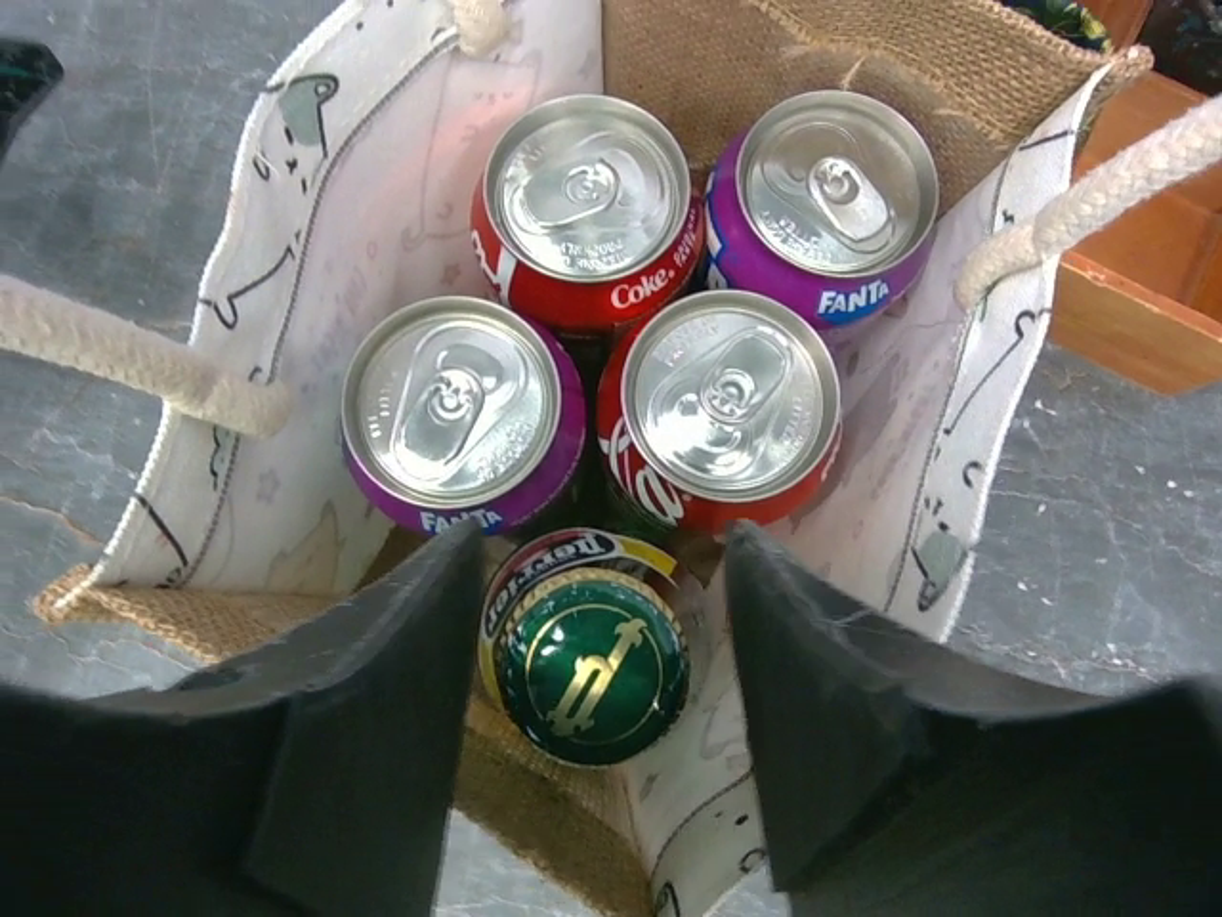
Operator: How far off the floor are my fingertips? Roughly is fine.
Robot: 14 centimeters
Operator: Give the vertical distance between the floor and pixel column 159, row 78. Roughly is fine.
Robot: 0 centimeters
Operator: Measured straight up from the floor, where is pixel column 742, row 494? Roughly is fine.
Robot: 11 centimeters
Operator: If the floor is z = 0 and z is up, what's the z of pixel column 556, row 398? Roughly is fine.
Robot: 11 centimeters
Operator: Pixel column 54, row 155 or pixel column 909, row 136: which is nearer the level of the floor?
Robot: pixel column 54, row 155
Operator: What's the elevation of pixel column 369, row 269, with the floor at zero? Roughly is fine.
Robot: 11 centimeters
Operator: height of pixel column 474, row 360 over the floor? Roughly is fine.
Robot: 11 centimeters
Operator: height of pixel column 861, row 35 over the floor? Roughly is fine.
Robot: 13 centimeters
